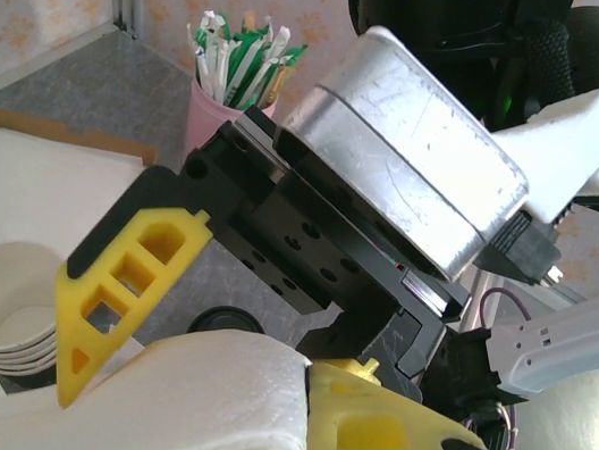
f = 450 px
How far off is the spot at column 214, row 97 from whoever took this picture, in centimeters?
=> about 53.6cm
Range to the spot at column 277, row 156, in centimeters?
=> about 13.7cm
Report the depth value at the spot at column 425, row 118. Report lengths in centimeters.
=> about 8.4cm
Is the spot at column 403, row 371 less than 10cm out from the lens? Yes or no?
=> no
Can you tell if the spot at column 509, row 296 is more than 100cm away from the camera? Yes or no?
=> no
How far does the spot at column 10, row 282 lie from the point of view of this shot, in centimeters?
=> about 37.6cm
